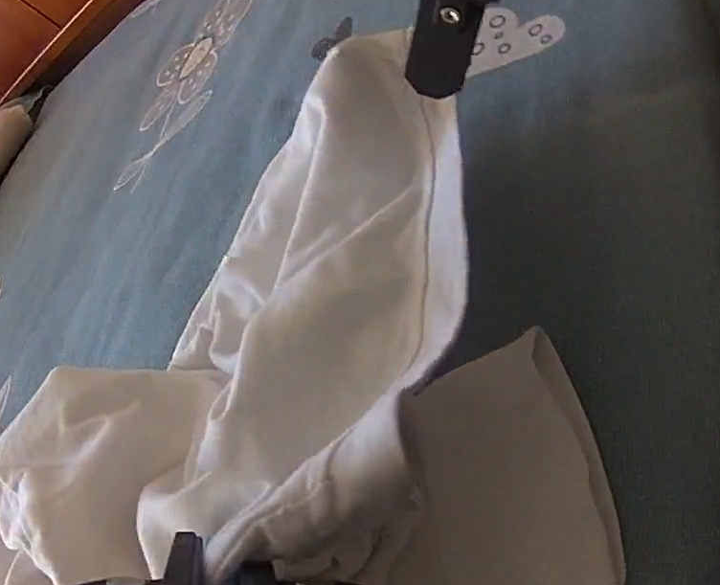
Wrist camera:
Point to the blue flowered bed sheet, then give the depth in inches. Answer: 613,194, 9 inches
Locate the crumpled white garment and estimate the distance from the camera (inches). Answer: 325,328, 7 inches
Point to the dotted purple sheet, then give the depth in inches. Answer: No dotted purple sheet in this image
